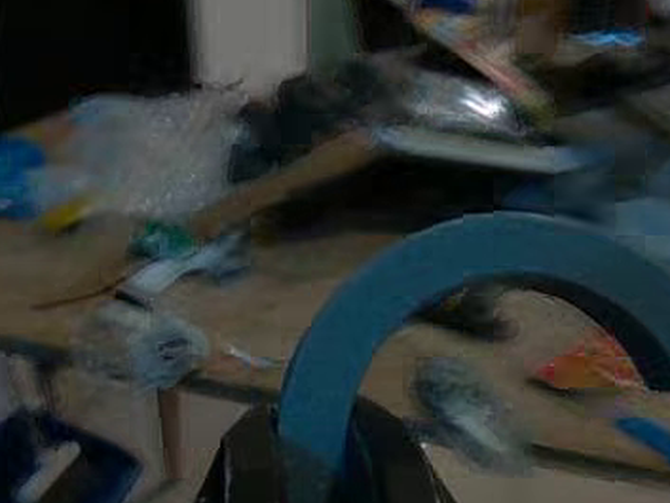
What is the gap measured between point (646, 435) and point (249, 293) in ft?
0.838

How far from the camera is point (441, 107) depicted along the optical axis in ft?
2.147

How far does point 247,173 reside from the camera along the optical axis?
0.613m

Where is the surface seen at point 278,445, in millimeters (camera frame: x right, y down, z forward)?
(-7, 23, 90)

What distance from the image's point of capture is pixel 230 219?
54.3 centimetres

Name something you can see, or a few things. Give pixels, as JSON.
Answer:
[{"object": "blue ring", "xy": [498, 242]}]

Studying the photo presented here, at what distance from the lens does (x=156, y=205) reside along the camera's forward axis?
2.006 ft

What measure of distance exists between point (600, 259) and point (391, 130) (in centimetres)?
49.9

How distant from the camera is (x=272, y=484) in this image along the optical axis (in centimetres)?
8.1

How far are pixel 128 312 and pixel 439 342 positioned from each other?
0.197m

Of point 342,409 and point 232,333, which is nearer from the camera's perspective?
point 342,409

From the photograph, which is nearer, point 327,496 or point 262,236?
point 327,496

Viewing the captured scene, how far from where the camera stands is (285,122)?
62.0 centimetres

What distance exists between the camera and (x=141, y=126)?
2.224 feet

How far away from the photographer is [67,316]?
0.476 metres

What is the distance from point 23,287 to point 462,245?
48.4cm

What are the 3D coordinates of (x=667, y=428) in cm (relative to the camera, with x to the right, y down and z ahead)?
(14.5, 7.8, 34.9)

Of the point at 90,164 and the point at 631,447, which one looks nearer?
the point at 631,447
